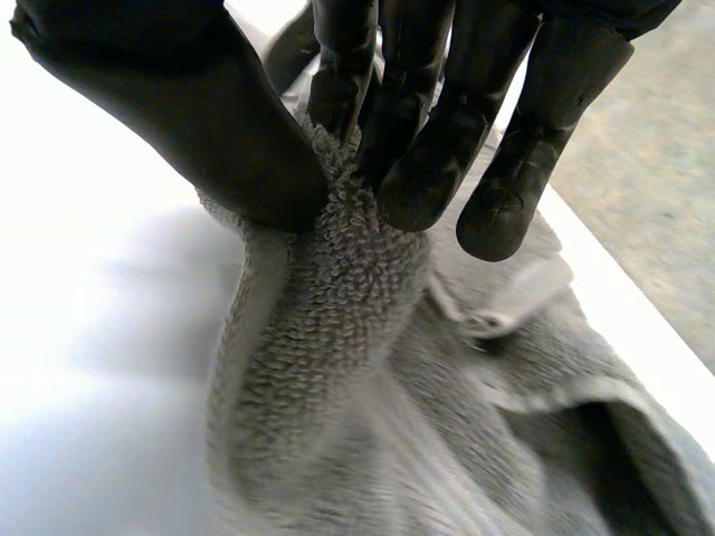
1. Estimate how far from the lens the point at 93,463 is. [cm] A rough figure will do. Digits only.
22
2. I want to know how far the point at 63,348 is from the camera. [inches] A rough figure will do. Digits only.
10
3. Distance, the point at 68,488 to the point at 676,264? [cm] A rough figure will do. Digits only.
75
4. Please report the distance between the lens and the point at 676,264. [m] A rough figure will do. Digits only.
0.64
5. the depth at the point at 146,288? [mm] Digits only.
282
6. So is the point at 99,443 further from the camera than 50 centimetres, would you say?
No
